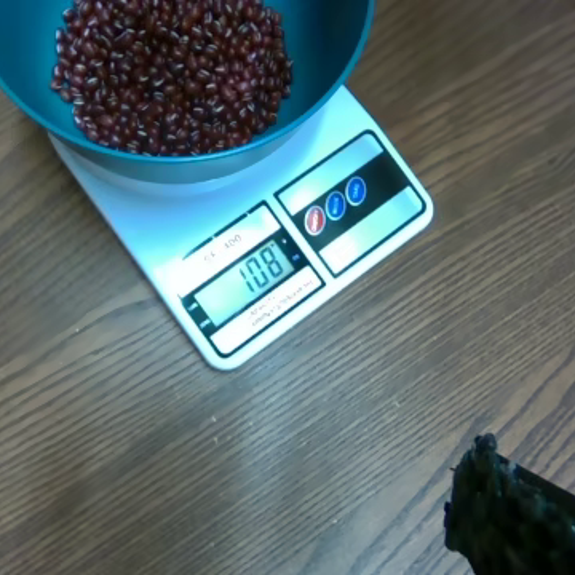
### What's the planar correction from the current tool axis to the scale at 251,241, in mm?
Shift 18 mm right and 25 mm down.

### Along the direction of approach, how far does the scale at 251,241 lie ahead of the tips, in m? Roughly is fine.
The scale at 251,241: 0.19 m.

